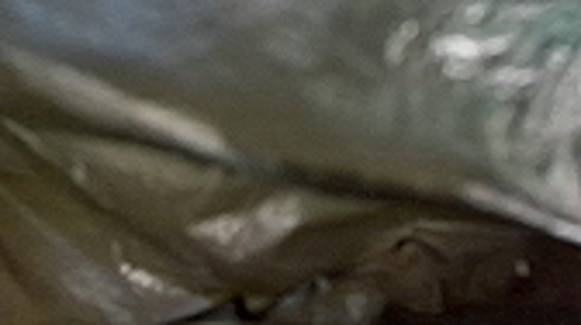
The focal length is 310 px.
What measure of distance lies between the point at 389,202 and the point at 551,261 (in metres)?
0.067

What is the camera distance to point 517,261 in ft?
0.404

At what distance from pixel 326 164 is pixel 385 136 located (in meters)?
0.027

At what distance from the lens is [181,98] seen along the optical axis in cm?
11.1

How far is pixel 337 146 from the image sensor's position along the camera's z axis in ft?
0.389

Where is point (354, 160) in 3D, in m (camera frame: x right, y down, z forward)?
(0.024, -0.001, 0.119)

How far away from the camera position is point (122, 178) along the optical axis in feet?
0.343

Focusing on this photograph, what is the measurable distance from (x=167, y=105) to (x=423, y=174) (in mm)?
99

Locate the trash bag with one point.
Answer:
(261, 226)

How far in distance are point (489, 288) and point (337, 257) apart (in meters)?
0.062

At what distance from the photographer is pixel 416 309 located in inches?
4.52

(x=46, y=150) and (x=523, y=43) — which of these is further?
(x=523, y=43)

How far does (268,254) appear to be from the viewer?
10.9cm

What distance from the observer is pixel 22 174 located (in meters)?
0.100

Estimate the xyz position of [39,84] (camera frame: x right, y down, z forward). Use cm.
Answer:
(-8.2, -2.6, 10.2)

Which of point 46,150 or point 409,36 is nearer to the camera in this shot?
point 46,150

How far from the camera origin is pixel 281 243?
11.0cm

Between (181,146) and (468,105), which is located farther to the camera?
(468,105)
